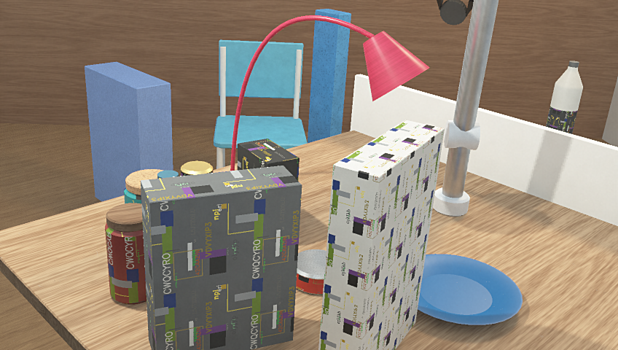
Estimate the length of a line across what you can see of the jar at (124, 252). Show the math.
Real span ≈ 14.2 cm
Edges: (122, 204), (127, 304)
Apparent span = √((127 − 122)² + (304 − 204)²) = 100 px
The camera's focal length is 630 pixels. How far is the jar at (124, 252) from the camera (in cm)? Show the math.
Distance = focal length × real span ÷ apparent span = 630 × 14.2 ÷ 100 = 89.5 cm
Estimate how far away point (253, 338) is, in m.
0.813
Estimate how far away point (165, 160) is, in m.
2.963
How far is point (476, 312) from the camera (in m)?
0.920
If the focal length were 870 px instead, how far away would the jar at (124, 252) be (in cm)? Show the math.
Distance = focal length × real span ÷ apparent span = 870 × 14.2 ÷ 100 = 123.5 cm
